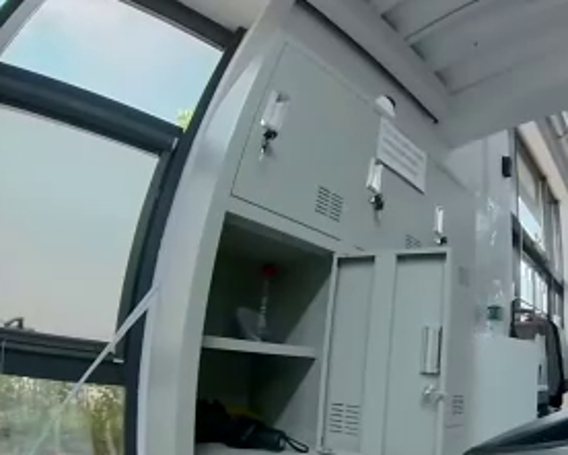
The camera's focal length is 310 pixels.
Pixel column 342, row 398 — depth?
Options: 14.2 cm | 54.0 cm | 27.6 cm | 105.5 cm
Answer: 54.0 cm
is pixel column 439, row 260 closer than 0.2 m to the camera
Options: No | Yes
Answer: No
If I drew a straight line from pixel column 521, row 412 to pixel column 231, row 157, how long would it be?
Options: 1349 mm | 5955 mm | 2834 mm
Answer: 1349 mm
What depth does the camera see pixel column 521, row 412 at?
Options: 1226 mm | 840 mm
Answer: 840 mm
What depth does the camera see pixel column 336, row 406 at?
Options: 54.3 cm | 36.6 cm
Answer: 54.3 cm
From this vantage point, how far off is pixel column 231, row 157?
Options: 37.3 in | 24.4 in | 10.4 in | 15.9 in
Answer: 24.4 in
